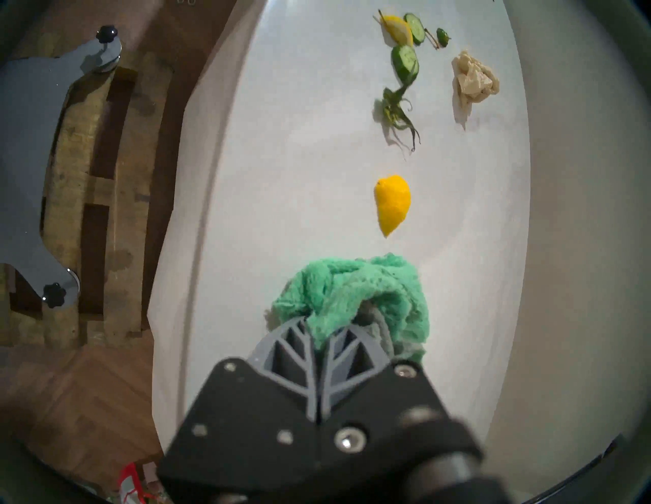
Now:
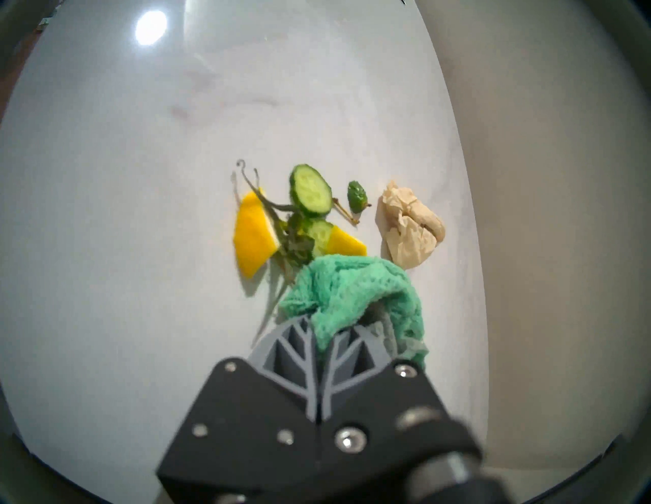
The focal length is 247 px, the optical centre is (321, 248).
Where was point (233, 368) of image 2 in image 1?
on the gripper
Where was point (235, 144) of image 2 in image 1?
out of view
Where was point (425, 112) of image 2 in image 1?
[498, 65]
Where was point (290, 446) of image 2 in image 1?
on the gripper
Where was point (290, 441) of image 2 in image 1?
on the gripper
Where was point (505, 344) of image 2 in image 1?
[531, 340]
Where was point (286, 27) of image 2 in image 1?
out of view
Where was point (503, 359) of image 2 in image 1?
[525, 356]
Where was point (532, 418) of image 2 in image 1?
[537, 427]
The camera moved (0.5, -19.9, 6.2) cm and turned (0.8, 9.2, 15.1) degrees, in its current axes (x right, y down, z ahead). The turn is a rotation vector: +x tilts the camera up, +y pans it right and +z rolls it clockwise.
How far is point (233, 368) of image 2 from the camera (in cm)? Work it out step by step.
Match in image 1: it moves with the camera, so can't triangulate
Depth by eye ≈ 6.7 cm
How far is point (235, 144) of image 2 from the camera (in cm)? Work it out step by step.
Match in image 1: out of view, so can't triangulate
Depth by eye ≈ 9.9 cm
